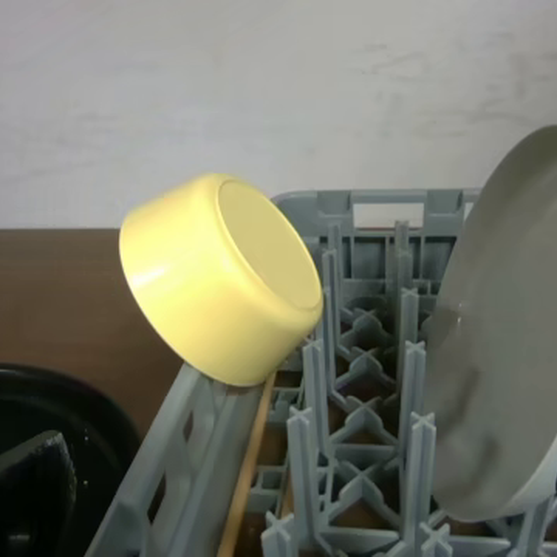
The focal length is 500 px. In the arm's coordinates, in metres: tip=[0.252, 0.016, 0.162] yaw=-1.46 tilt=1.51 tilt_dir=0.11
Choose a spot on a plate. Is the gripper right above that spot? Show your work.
Plate: pixel (537, 314)
Going straight down, the gripper lands: below the image
Gap right in the image ≈ 0.106 m
Gap up in the image ≈ 0.136 m
Image right, in the arm's axes = (cos(yaw), sin(yaw)) = (cos(-1.46), sin(-1.46)) = (0.111, -0.994)
Image up, in the arm's axes = (-sin(yaw), cos(yaw)) = (0.994, 0.111)
Move = gap right · image right + gap up · image up = 0.106 · (0.111, -0.994) + 0.136 · (0.994, 0.111) = (0.147, -0.090) m
Target = tip + move = (0.252, 0.016) + (0.147, -0.090) = (0.399, -0.074) m
Length of the move = √(0.147² + (-0.090)²) = 0.172 m
Lined up (within 0.02 m)? 0.172 ≥ 0.02, so no
